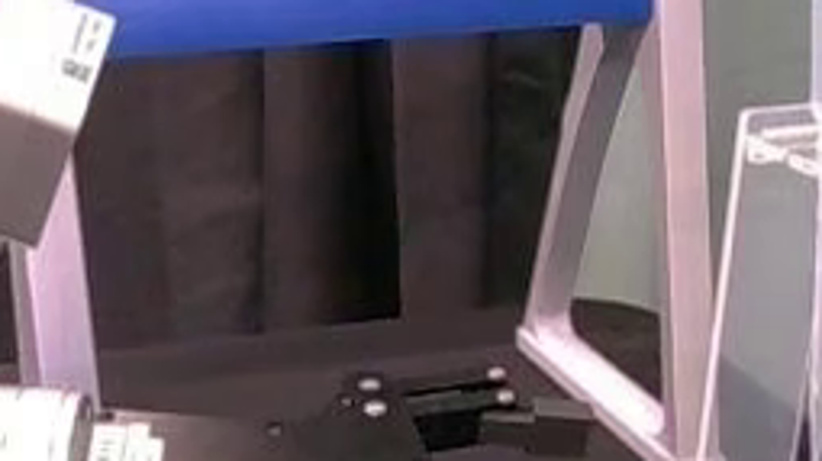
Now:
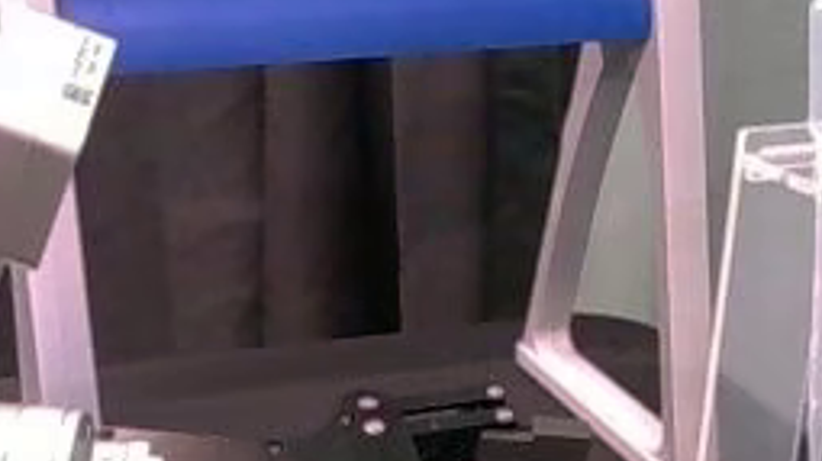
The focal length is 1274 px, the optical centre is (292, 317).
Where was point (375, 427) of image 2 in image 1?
[376, 408]
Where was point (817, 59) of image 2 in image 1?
[819, 40]
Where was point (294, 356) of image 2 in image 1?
[294, 341]
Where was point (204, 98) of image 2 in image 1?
[204, 83]
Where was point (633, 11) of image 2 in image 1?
out of view
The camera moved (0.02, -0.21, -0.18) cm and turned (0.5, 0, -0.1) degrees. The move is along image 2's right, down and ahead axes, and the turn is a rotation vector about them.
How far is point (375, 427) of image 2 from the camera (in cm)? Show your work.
Same point in image 1: (376, 408)
Lens distortion: small
With the camera's turn undone = (376, 408) rotated by (-0.5, 0, 0.1) degrees = (376, 419)
Disparity in y = 419 - 427 = -8 px, too small to triangulate
Depth ≈ 37.6 cm
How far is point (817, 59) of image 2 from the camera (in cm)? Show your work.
Same point in image 1: (819, 40)
Lens distortion: small
With the camera's turn undone = (819, 40) rotated by (-0.5, 0, 0.1) degrees = (818, 53)
Disparity in y = 53 - 59 = -6 px, too small to triangulate
Depth ≈ 44.0 cm
